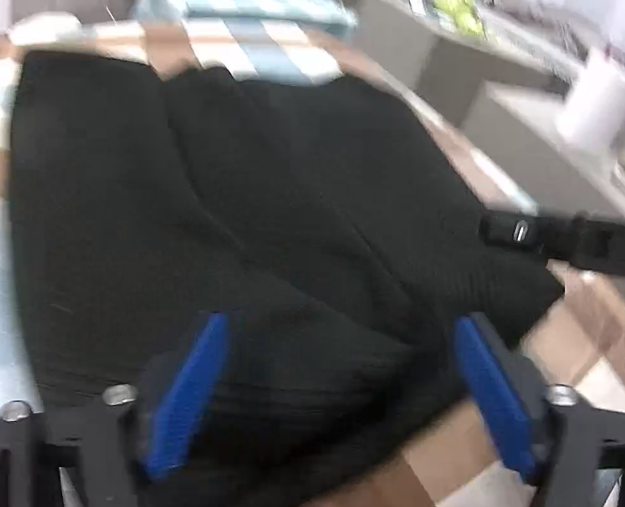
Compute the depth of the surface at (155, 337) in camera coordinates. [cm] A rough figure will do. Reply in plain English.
The estimated depth of the surface at (155, 337) from the camera is 20cm.
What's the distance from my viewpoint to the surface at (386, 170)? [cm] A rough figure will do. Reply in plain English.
The camera is separated from the surface at (386, 170) by 37cm.
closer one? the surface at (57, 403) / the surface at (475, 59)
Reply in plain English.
Of the surface at (475, 59) and the surface at (57, 403), the one nearer the lens is the surface at (57, 403).
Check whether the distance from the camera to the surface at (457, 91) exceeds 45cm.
Yes.
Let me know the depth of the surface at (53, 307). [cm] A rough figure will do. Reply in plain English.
From the viewpoint of this photo, the surface at (53, 307) is 19cm away.
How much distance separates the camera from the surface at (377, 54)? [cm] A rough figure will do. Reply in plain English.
From the lens, the surface at (377, 54) is about 114cm away.
